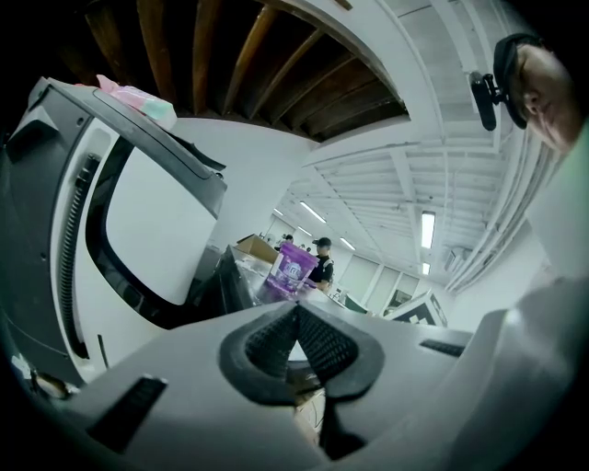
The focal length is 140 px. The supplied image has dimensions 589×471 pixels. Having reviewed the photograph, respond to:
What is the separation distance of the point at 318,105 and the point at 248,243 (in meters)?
1.422

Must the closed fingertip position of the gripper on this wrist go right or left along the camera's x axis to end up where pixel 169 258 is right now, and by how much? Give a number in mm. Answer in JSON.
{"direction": "left", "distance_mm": 288}

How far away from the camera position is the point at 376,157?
5.356 ft

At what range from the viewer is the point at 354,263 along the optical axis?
5.139m

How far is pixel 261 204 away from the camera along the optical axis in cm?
167.0

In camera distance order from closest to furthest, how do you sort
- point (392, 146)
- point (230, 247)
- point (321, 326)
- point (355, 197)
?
1. point (321, 326)
2. point (230, 247)
3. point (392, 146)
4. point (355, 197)

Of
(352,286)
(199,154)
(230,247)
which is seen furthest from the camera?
(352,286)

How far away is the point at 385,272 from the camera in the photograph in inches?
178.29

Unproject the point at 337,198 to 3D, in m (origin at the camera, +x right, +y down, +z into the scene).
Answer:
(0.987, -0.826, 3.146)

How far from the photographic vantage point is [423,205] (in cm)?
158.2

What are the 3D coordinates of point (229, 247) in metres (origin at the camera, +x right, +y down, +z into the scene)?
(-0.316, 0.071, 0.627)

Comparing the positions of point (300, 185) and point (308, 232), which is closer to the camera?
point (300, 185)

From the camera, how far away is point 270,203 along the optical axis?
1734mm

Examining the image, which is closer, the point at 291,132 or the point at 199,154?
the point at 199,154

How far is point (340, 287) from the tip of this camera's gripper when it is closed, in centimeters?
577.5

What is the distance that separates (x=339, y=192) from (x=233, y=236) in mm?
2459

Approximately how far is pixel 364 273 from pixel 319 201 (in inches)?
130.22

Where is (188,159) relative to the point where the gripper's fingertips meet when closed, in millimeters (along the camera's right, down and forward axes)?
(-246, -217, 131)

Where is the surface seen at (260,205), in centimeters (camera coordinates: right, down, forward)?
(-42.6, -34.0, 166.3)

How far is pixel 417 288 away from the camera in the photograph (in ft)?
12.266

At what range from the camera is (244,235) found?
165.7cm

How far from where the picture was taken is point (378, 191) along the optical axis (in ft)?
7.295

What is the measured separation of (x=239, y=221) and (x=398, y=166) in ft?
6.603

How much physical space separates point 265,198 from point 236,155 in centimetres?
60.0

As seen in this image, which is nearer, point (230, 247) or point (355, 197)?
point (230, 247)

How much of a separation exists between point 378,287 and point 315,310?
18.867 feet

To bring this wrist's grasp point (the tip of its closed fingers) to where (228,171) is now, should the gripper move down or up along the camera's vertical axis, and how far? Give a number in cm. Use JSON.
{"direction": "up", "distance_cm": 71.1}
